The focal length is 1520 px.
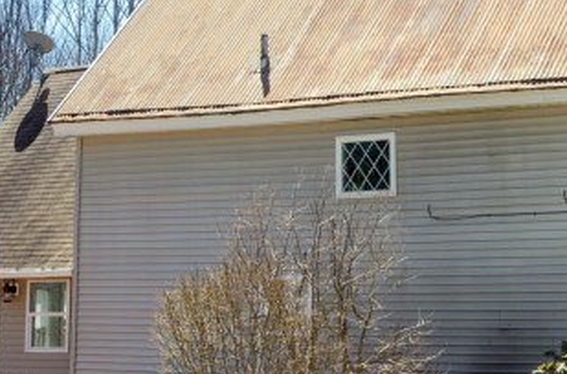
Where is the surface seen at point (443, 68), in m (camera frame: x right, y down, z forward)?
(2.01, -1.49, 19.05)

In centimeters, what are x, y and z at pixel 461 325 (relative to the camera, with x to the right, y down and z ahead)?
(218, 169, 1869)

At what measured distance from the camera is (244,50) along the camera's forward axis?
21.4 metres

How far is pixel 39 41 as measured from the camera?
29.5 meters

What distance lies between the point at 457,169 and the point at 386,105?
1199 mm

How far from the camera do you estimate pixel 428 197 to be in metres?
19.0

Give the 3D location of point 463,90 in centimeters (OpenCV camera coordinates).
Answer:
(218, -117, 1837)

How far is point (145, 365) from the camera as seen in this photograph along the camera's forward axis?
2110 cm

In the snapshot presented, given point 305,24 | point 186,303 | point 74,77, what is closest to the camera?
point 186,303

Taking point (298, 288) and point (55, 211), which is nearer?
point (298, 288)

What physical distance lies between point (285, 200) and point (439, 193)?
7.12 feet

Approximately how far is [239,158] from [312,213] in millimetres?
1570

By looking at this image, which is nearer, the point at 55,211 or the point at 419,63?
the point at 419,63

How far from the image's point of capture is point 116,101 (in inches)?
848

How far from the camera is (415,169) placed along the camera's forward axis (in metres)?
19.2

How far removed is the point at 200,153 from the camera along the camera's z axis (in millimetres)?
20893

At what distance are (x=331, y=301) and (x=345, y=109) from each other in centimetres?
262

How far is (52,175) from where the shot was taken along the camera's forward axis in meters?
25.5

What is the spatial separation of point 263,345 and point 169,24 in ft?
23.8

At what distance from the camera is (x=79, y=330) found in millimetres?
21708

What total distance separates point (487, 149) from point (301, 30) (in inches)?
152

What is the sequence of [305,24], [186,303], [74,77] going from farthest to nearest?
[74,77], [305,24], [186,303]

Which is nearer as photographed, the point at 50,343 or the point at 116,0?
the point at 50,343
